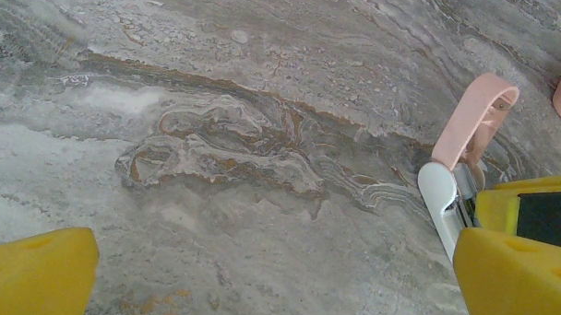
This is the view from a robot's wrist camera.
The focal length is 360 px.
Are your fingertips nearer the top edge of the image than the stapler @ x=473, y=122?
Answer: no
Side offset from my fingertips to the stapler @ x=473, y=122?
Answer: right 10.6 centimetres
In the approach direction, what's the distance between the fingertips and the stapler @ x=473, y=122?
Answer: around 10.3 centimetres
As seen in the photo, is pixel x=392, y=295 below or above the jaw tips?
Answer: below
